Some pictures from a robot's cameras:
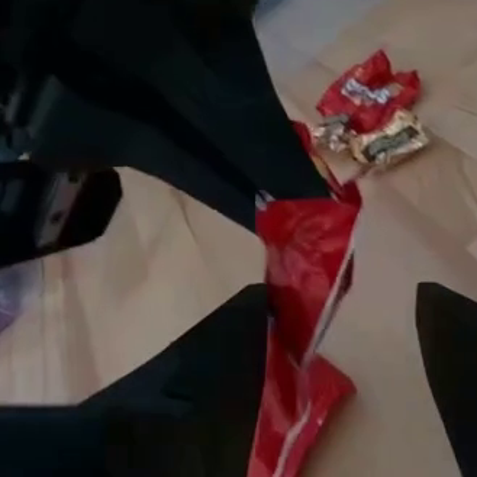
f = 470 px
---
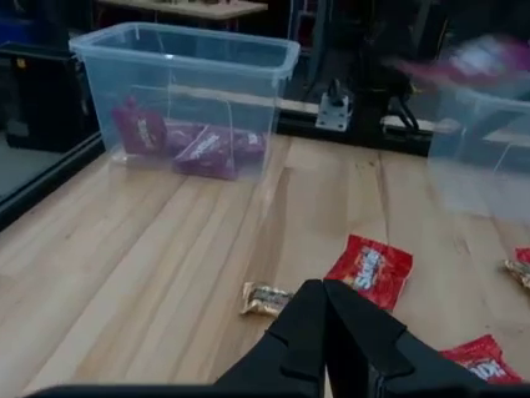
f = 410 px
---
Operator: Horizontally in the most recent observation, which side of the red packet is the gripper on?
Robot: left
